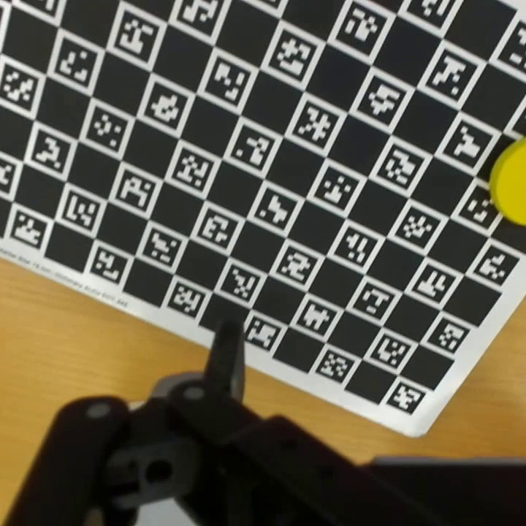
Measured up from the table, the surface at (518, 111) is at 1.7 centimetres.
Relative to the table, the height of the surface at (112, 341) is 0.0 centimetres.
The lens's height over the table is 24.5 centimetres.
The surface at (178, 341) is 0.0 centimetres above the table.
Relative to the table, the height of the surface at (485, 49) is 1.8 centimetres.
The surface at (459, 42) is 1.7 centimetres above the table.
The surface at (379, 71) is 1.5 centimetres above the table.
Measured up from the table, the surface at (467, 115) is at 1.6 centimetres.
